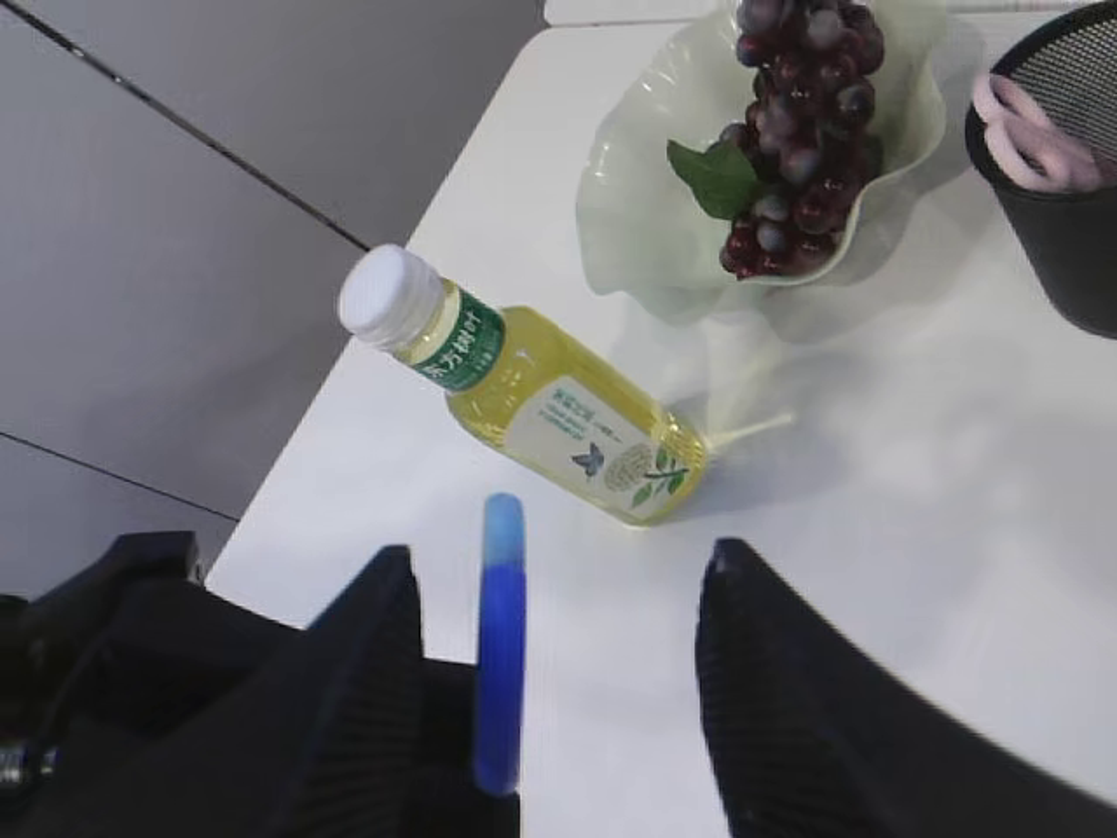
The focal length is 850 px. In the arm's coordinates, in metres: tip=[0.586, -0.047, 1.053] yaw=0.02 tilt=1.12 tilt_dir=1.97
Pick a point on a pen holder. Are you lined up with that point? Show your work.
Pen holder: at (1055, 166)
Where the gripper would land if lowered straight down: (1011, 777)
Error right in the picture ≈ 0.085 m
Error up in the picture ≈ 0.182 m
Picture right, in the arm's axes = (cos(yaw), sin(yaw)) = (cos(0.02), sin(0.02)) = (1.000, 0.020)
Picture up, in the arm's axes = (-sin(yaw), cos(yaw)) = (-0.020, 1.000)
Move = error right · picture right + error up · picture up = 0.085 · (1.000, 0.020) + 0.182 · (-0.020, 1.000) = (0.081, 0.184) m
Target = tip + move = (0.586, -0.047) + (0.081, 0.184) = (0.667, 0.137) m
Distance to move = √(0.081² + 0.184²) = 0.201 m
Lined up (within 0.02 m)? 0.201 ≥ 0.02, so no
